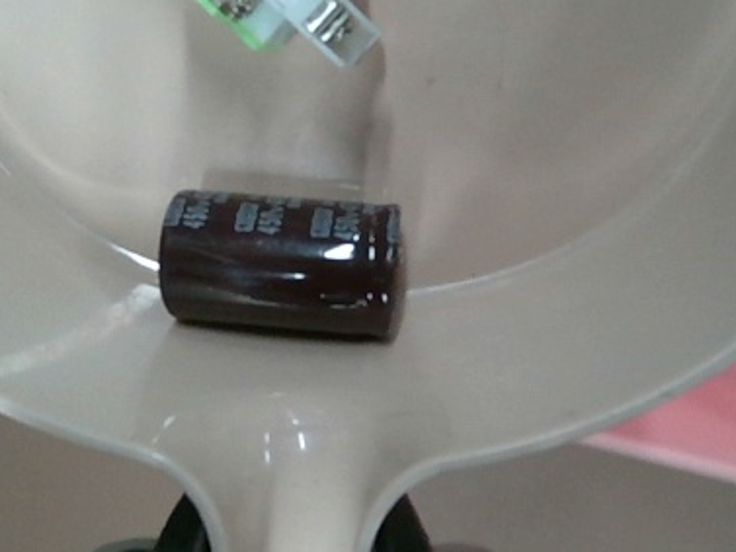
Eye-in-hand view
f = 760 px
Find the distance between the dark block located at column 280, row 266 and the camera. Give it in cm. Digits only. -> 16.7
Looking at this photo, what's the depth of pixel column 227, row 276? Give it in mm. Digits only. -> 169
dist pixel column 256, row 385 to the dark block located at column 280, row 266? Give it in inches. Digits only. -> 1.0
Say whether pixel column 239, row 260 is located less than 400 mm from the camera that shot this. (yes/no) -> yes
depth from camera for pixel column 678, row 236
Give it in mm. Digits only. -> 167
